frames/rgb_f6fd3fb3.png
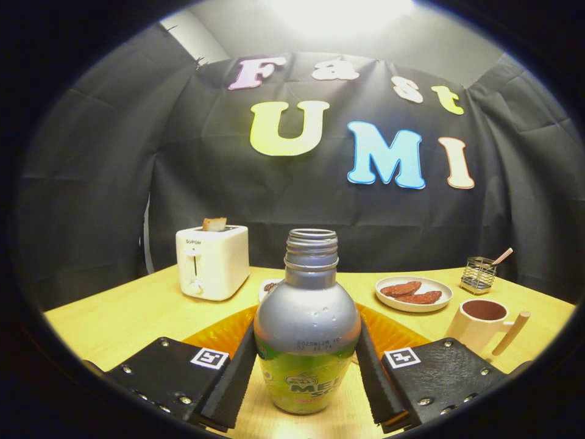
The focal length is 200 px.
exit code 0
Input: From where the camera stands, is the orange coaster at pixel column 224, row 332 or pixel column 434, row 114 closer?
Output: The orange coaster at pixel column 224, row 332 and pixel column 434, row 114 differ in depth, and the closer of them is the orange coaster at pixel column 224, row 332.
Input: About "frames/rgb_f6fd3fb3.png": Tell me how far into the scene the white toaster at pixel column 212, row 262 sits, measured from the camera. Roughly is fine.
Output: The distance from the camera to the white toaster at pixel column 212, row 262 comes out to 14 in.
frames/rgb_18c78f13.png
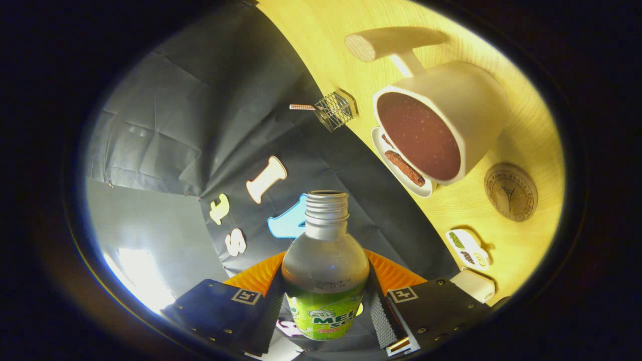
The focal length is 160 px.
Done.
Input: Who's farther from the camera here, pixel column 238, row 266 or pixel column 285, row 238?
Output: Of pixel column 238, row 266 and pixel column 285, row 238, the more distant from the viewpoint is pixel column 238, row 266.
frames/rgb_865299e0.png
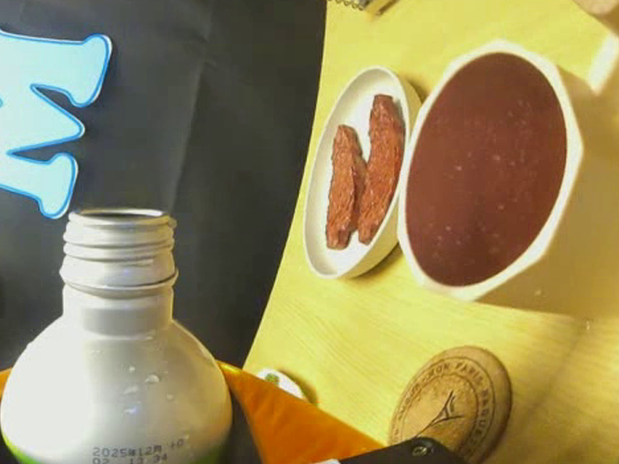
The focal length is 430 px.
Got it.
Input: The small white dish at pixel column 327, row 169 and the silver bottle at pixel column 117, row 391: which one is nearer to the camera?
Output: Out of the small white dish at pixel column 327, row 169 and the silver bottle at pixel column 117, row 391, closest to the camera is the silver bottle.
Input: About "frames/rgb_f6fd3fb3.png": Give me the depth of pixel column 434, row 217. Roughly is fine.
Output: Measured from the camera, pixel column 434, row 217 is 26 in away.
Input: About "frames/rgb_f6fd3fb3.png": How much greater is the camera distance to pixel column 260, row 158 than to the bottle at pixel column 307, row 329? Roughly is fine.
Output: Depth-wise, pixel column 260, row 158 exceeds the bottle at pixel column 307, row 329 by 25 in.
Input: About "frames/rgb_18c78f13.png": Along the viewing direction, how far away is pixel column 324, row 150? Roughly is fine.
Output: Pixel column 324, row 150 lies at roughly 29 in from the camera.
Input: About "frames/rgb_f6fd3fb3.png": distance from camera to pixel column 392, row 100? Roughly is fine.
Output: The camera is separated from pixel column 392, row 100 by 27 in.
